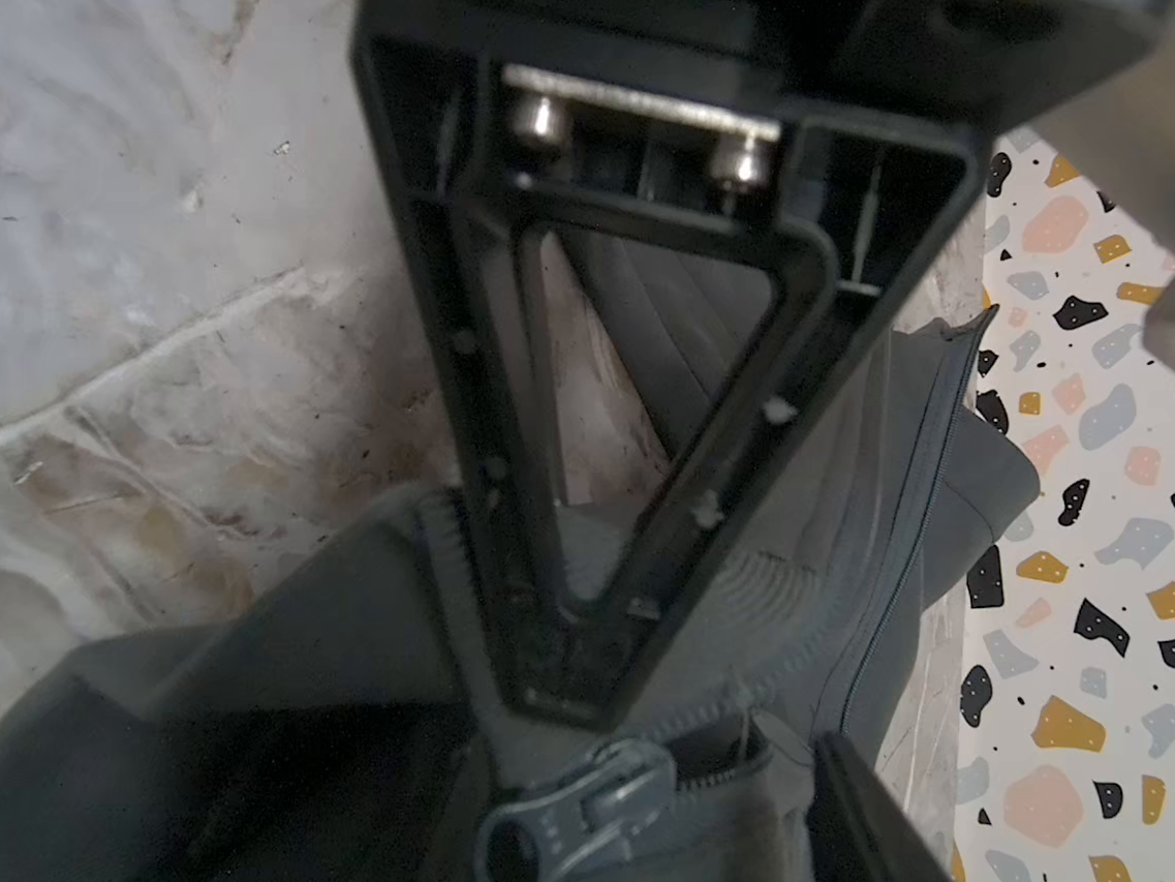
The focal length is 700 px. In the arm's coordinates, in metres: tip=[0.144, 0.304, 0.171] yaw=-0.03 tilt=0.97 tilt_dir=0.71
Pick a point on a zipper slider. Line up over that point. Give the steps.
Zipper slider: pixel (589, 809)
Going straight down, the gripper lands at: (644, 771)
Error right in the image ≈ -0.009 m
Error up in the image ≈ -0.001 m
Image right, in the arm's axes = (cos(yaw), sin(yaw)) = (cos(-0.03), sin(-0.03)) = (1.000, -0.030)
Image up, in the arm's axes = (-sin(yaw), cos(yaw)) = (0.030, 1.000)
Move = error right · image right + error up · image up = -0.009 · (1.000, -0.030) + (-0.001) · (0.030, 1.000) = (-0.009, -0.001) m
New position = tip + move = (0.144, 0.304) + (-0.009, -0.001) = (0.135, 0.303) m
Distance to move = √((-0.009)² + (-0.001)²) = 0.009 m
Lined up to begin with (within 0.02 m)? 0.009 < 0.02, so yes
